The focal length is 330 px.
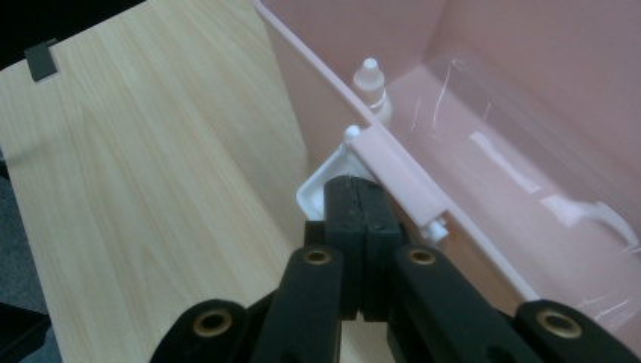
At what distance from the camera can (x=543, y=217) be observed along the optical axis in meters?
0.204

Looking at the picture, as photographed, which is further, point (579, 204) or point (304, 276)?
point (579, 204)

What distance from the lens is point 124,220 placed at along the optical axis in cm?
23.0

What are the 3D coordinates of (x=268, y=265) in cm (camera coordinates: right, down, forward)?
(-3.2, 5.3, 20.7)

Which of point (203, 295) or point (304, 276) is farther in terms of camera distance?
point (203, 295)

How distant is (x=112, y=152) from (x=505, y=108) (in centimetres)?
29.8

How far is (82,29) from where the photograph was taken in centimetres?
34.7

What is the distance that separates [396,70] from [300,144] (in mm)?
92

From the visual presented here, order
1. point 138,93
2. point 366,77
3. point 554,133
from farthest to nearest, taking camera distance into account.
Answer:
point 138,93
point 554,133
point 366,77

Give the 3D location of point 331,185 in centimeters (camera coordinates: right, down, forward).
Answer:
(0.3, 0.1, 9.1)

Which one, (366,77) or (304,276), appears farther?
(366,77)

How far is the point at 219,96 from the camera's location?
0.268m

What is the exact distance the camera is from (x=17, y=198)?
0.245 m

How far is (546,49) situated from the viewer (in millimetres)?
199

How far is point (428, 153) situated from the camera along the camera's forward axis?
0.229 m

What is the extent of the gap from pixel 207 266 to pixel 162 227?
0.045m

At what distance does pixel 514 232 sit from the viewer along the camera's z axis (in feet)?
0.662

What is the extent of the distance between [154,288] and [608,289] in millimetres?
268

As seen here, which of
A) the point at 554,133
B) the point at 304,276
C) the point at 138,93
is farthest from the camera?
the point at 138,93

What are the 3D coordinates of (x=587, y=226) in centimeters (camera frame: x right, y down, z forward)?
(16.3, 2.7, 19.9)

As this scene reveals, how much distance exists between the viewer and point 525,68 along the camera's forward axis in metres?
0.218

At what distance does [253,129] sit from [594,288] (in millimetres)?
239

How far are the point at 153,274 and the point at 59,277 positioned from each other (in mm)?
65
